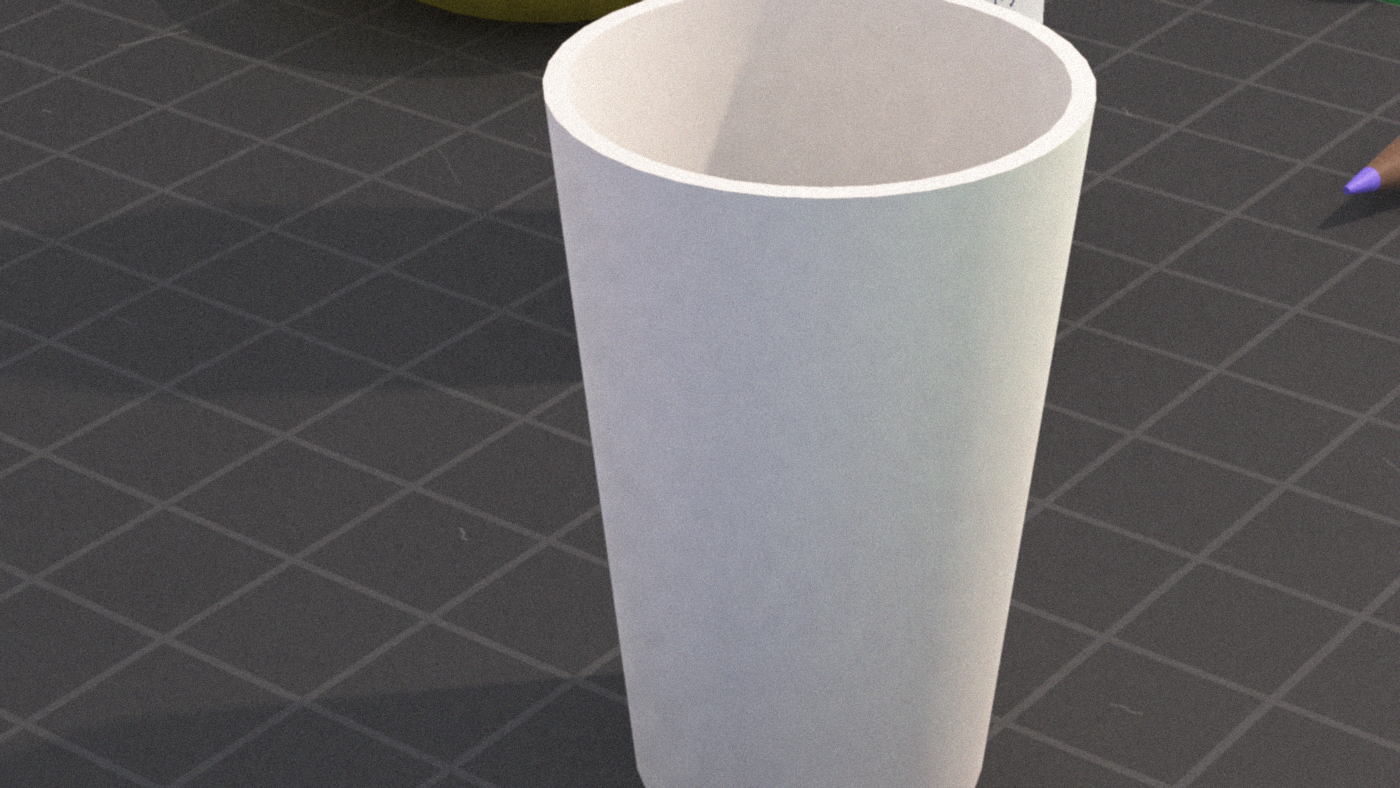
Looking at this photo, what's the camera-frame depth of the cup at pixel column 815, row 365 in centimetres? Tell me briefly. 41.3 cm, roughly.
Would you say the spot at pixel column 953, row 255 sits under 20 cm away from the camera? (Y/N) N
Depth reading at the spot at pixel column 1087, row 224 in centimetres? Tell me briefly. Close to 63.2 cm.
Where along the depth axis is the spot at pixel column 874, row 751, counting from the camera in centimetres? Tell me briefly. Looks like 44.9 cm.
